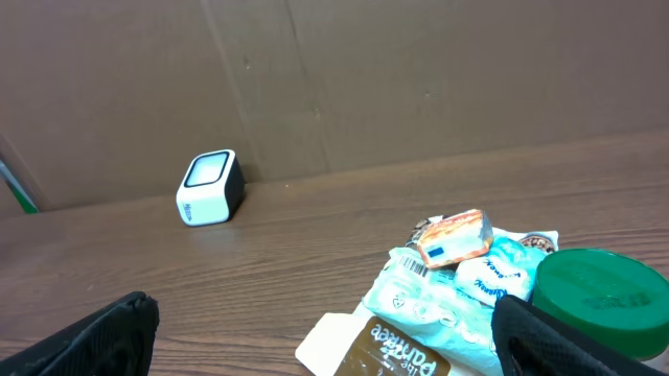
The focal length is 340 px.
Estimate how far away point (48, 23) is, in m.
0.642
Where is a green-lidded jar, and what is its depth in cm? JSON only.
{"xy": [600, 290], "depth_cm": 19.3}
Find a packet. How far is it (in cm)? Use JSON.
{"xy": [456, 238], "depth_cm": 25.7}
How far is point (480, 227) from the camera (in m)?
0.253
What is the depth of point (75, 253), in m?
0.595
